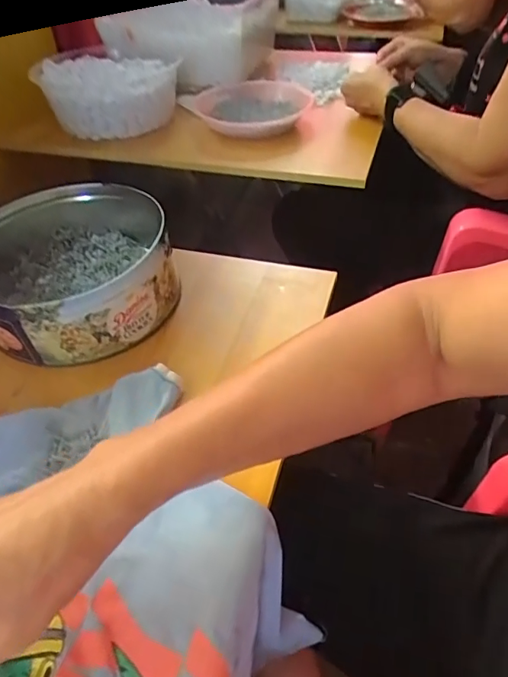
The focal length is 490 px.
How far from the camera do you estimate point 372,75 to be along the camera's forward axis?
80.9cm

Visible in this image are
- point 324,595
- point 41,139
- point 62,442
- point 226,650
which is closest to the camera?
point 226,650

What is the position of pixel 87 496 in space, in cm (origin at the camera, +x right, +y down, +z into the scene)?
(-8.1, 7.7, 23.6)

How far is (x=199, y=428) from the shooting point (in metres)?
0.261

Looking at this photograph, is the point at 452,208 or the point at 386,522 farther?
the point at 452,208

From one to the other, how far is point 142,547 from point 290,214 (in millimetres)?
663

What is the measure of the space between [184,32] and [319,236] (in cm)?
45.3

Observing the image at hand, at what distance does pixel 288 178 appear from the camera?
2.267ft

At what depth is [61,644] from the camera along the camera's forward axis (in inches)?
10.64

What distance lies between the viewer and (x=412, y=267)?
88.6 cm

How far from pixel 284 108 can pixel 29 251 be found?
550 millimetres

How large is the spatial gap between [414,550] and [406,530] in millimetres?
17

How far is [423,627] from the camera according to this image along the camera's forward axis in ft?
1.272

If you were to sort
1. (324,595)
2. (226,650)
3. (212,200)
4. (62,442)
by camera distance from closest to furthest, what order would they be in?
1. (226,650)
2. (62,442)
3. (324,595)
4. (212,200)

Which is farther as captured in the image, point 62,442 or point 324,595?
point 324,595

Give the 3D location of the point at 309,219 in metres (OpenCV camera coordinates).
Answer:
(0.097, -0.208, 0.852)

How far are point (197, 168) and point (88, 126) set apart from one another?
19.7 centimetres

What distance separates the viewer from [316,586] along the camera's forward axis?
1.353ft

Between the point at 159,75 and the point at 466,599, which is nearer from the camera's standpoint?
the point at 466,599

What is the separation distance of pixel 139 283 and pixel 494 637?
1.296ft

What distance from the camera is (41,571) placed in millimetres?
220

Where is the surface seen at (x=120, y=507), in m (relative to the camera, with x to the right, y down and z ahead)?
(-0.065, 0.083, 0.239)

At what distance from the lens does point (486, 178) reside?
58.2cm
